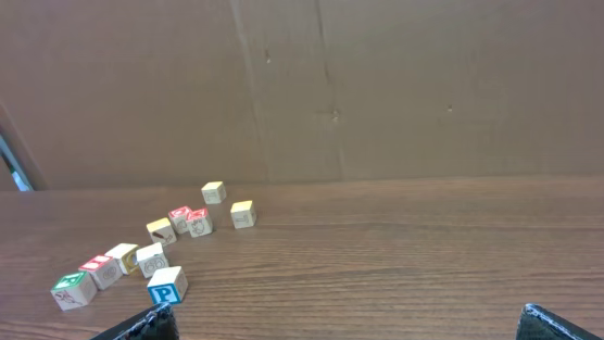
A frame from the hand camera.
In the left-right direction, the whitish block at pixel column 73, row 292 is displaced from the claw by 31.6 centimeters to the left.
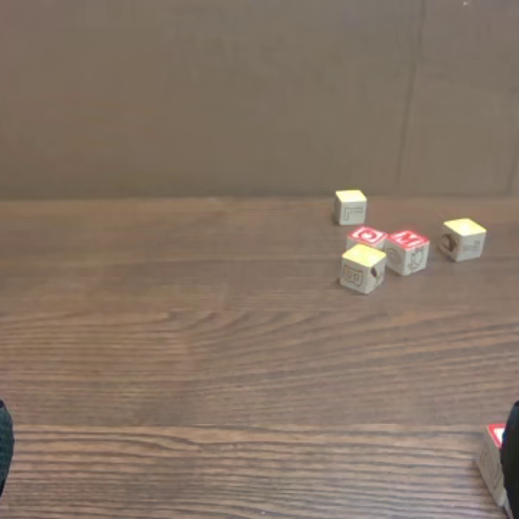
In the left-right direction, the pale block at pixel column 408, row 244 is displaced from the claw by 14.6 centimeters to the right.
